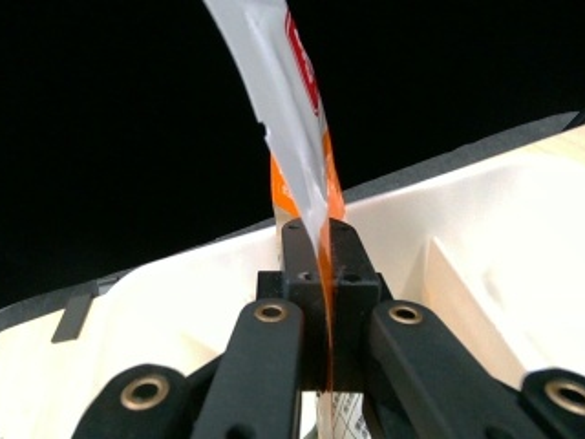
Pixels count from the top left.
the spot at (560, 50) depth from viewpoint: 104.2cm
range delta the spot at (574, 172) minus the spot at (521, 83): -90.3cm
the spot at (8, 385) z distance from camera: 28.3cm
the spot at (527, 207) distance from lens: 21.3cm
